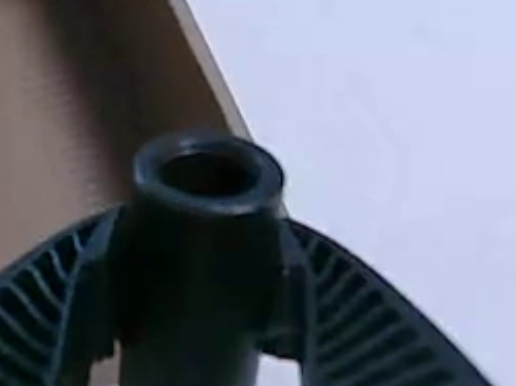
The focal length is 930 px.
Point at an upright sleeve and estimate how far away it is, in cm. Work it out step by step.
Position in the image: (203, 304)
Opposite edges: (116, 285), (283, 285)
Size in the image = 283 - 116 = 167 px
True size ≈ 2.2 cm
Depth = focal length × true size / size in the image = 930 × 2.2 / 167 = 12.3 cm
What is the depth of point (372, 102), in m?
0.282
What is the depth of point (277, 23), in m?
0.297
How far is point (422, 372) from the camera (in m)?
0.097
